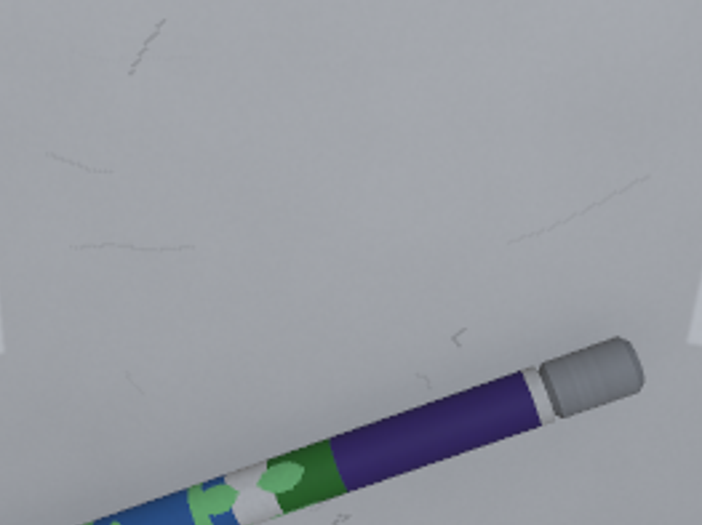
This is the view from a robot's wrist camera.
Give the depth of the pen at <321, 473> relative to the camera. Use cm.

I'd say 14.0 cm.

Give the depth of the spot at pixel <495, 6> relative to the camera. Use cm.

I'd say 13.0 cm.

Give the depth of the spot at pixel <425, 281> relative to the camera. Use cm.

I'd say 14.0 cm.

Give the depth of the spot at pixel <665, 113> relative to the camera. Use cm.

I'd say 13.6 cm.

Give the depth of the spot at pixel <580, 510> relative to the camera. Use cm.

I'd say 15.3 cm.

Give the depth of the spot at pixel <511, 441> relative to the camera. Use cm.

I'd say 14.8 cm.

